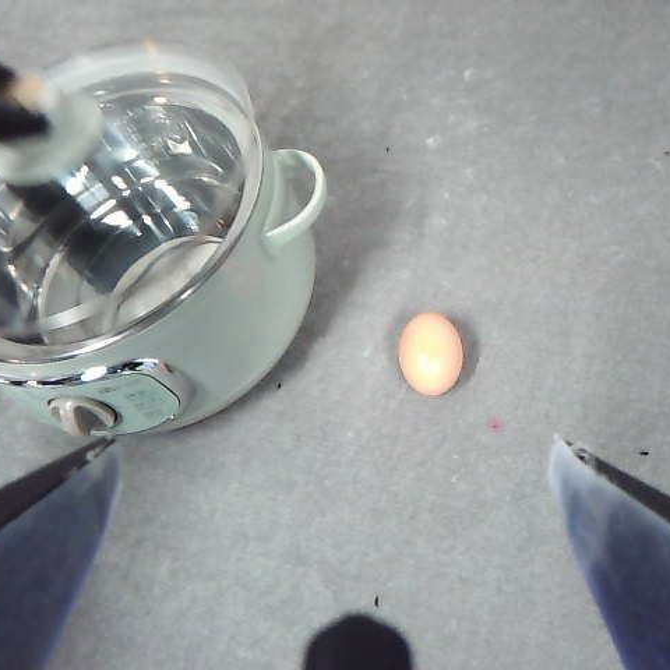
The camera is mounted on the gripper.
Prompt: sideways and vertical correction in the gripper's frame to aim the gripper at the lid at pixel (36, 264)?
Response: left by 225 mm, down by 47 mm

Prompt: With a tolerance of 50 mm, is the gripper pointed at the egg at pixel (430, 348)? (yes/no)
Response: no

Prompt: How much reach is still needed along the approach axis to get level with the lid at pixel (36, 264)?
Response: 329 mm

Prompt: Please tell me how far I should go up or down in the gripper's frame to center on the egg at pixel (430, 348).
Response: down by 85 mm

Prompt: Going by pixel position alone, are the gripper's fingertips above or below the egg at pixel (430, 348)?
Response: below

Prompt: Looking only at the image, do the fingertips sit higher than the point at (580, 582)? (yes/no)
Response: yes

